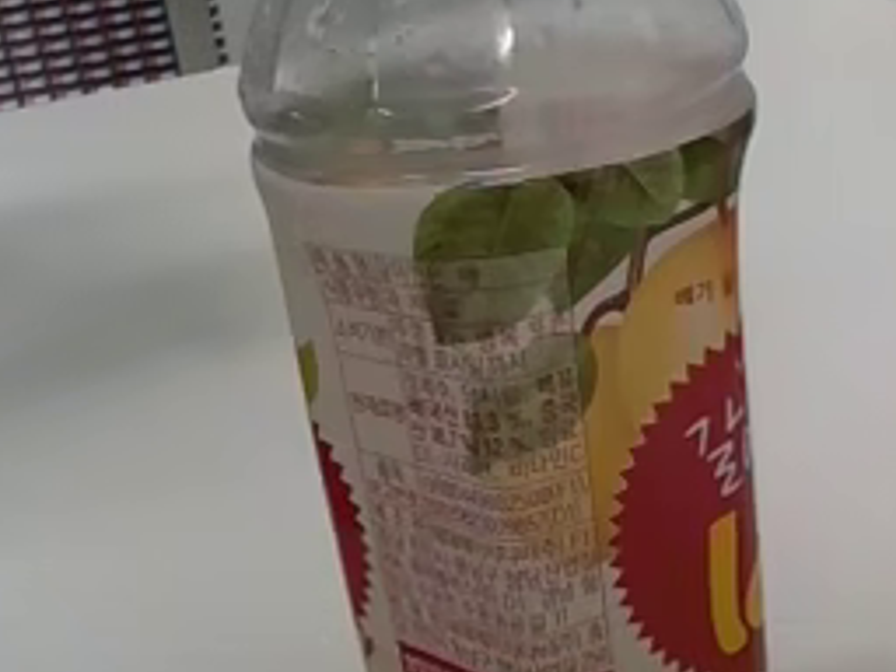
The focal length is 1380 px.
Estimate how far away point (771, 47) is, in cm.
77.9
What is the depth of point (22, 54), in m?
3.06
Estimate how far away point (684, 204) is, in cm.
16.6
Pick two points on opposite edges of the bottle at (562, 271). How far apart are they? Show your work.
Actual size ≈ 5.8 cm
Edge pixels: (292, 319), (733, 242)
Apparent size = √((733 - 292)² + (319 - 242)²) = 448 px
